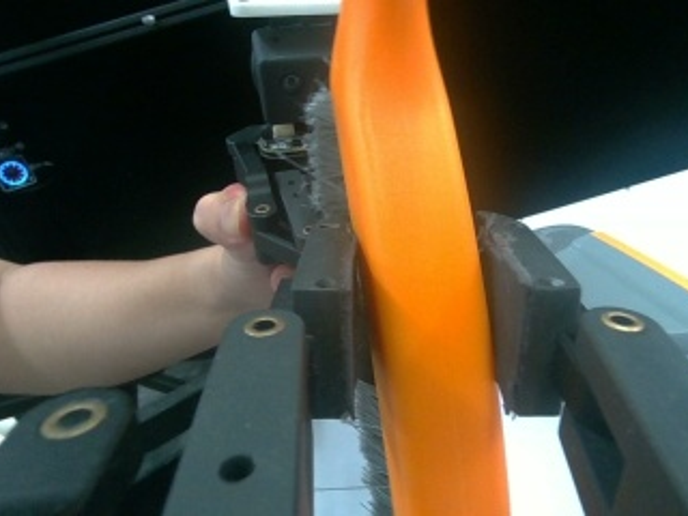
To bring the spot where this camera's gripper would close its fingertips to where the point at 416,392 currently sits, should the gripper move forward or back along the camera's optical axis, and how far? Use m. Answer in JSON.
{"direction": "back", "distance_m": 0.023}

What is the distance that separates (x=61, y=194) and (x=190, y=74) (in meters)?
0.413

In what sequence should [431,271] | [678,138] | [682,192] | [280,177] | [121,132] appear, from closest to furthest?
[431,271] → [280,177] → [682,192] → [121,132] → [678,138]

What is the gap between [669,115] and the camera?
3.812ft

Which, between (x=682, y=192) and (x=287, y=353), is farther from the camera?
(x=682, y=192)

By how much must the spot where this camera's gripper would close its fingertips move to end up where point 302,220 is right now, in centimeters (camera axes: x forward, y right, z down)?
(7.8, -3.4, -2.1)

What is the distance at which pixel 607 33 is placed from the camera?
106.4 centimetres

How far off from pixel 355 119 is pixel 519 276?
1.60 inches

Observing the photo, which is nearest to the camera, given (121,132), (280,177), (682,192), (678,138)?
(280,177)

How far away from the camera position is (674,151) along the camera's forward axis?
1203 millimetres

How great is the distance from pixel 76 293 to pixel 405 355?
338 millimetres

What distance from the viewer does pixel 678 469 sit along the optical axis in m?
0.043

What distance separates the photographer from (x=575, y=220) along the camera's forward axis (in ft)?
1.527

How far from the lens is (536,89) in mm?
1108

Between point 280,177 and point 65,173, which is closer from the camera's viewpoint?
point 280,177

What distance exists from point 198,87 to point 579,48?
35.11 inches

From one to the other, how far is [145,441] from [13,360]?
14.82 inches

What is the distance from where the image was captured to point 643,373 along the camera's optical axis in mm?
57

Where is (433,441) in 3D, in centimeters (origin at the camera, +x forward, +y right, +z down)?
(8.8, 1.7, 3.5)

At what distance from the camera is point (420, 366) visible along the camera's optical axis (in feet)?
0.290

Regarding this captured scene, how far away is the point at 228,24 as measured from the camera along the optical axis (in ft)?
3.305

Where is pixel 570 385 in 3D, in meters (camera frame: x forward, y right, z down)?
(0.070, 0.035, 0.020)

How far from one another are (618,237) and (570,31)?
869 millimetres

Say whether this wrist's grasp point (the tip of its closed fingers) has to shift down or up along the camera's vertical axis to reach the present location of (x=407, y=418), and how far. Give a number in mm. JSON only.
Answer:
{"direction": "down", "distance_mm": 24}

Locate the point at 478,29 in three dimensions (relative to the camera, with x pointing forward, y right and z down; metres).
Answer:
(1.046, 0.309, -0.526)

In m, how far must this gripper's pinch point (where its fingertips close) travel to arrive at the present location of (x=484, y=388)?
0.031

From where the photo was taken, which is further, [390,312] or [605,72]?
[605,72]
